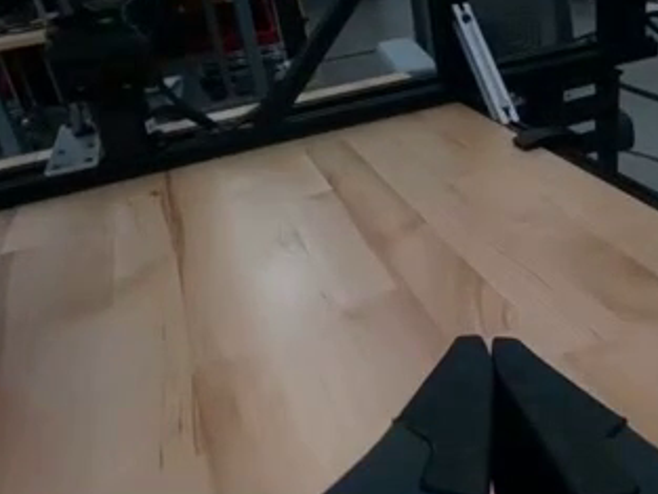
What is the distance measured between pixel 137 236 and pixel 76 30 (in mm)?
218

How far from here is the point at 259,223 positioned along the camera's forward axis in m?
0.580

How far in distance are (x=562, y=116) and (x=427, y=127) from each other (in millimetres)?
211

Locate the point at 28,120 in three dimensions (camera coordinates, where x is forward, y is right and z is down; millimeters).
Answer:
(3482, -1394, -594)

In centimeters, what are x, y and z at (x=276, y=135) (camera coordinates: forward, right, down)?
(76.3, -5.4, -12.1)

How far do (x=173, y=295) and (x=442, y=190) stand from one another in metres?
0.231

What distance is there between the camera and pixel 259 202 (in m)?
0.622

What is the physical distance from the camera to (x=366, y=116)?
2.548 feet

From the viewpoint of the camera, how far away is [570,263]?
430 millimetres

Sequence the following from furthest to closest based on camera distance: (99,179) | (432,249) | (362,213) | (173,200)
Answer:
1. (99,179)
2. (173,200)
3. (362,213)
4. (432,249)

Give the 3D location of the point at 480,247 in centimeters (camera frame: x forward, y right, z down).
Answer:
(47.5, 10.8, 0.0)

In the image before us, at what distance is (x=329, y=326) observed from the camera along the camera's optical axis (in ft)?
1.389

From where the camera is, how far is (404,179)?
60.7cm

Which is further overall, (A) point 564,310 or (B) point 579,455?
(A) point 564,310

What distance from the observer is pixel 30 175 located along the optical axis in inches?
29.56

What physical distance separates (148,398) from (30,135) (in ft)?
11.138

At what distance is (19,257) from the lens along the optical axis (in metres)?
0.608

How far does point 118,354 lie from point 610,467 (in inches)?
16.36

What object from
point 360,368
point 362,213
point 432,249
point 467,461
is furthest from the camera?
point 362,213

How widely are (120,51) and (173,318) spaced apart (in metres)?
0.322

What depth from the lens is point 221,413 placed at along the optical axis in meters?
0.373

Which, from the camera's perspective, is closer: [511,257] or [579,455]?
[579,455]

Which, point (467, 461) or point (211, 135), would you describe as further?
point (211, 135)
